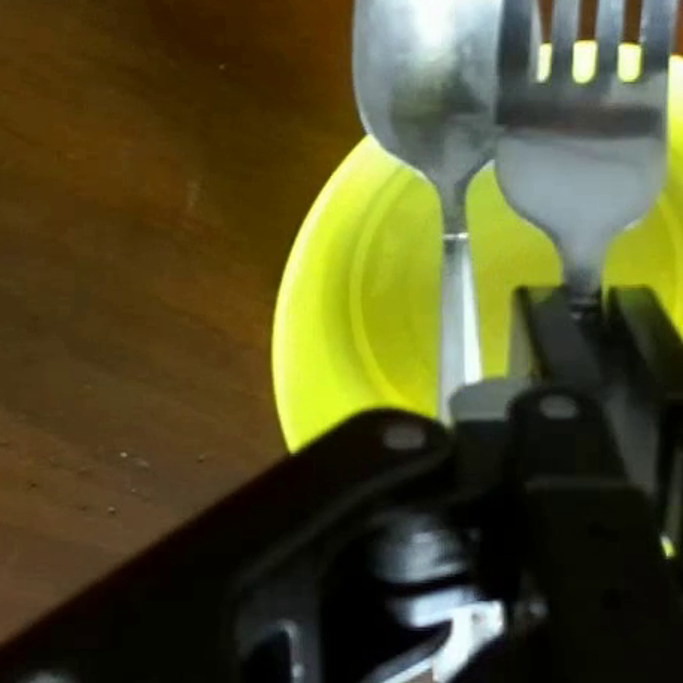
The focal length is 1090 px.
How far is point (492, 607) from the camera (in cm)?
12.6
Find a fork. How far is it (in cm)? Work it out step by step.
Location: (580, 87)
Edges: (498, 41), (669, 54)
Size in the image = √((669 − 498)² + (54 − 41)²) = 171 px
True size ≈ 2.7 cm
Depth = focal length × true size ÷ size in the image = 1090 × 2.7 ÷ 171 = 17.2 cm
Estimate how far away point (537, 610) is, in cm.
8.8
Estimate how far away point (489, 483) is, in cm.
12.1
